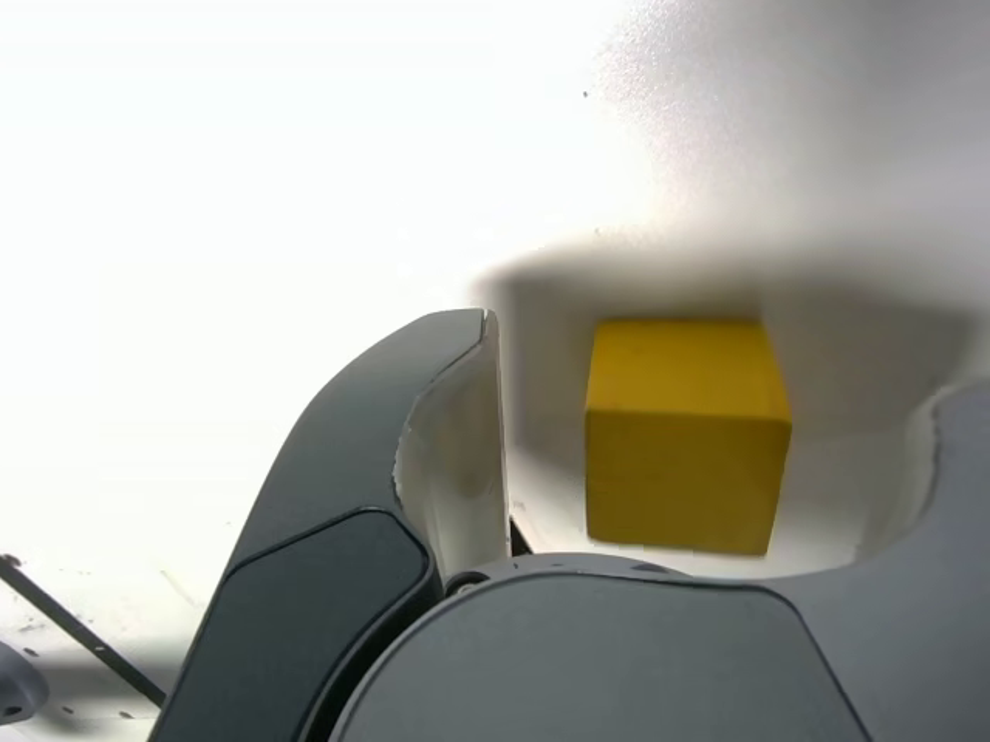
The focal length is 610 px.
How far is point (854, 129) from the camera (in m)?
0.120
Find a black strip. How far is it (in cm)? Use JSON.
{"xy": [39, 599], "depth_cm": 31.5}
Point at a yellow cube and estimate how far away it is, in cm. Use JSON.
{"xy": [686, 413], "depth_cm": 11.7}
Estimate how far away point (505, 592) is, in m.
0.061
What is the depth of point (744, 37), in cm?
11.6
